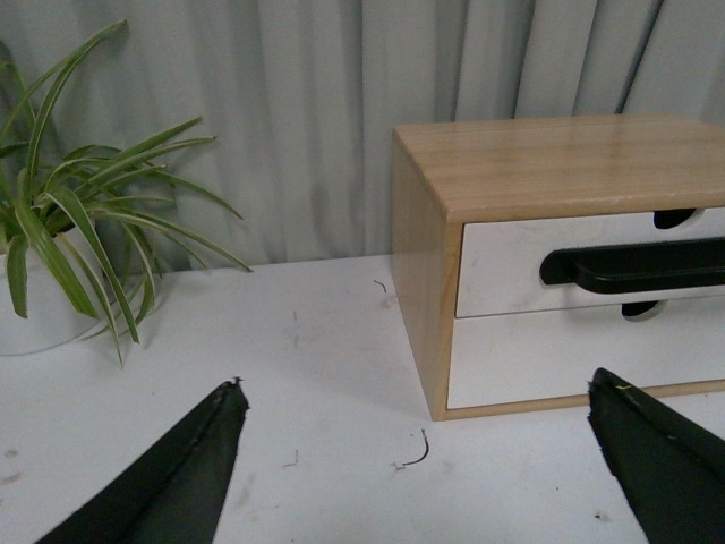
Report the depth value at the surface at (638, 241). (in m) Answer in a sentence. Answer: From the viewpoint of this photo, the surface at (638, 241) is 0.337 meters away.
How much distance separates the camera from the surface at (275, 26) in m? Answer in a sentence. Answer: The distance between the lens and the surface at (275, 26) is 0.511 meters.
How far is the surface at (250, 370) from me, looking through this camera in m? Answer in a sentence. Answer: As far as I can tell, the surface at (250, 370) is 0.485 meters from the camera.
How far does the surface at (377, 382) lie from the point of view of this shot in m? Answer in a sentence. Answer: From the viewpoint of this photo, the surface at (377, 382) is 0.463 meters away.
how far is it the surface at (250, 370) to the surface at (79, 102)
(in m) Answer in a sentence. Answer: The actual distance between the surface at (250, 370) and the surface at (79, 102) is close to 0.376 meters.
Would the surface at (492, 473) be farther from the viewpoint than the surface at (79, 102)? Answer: nope
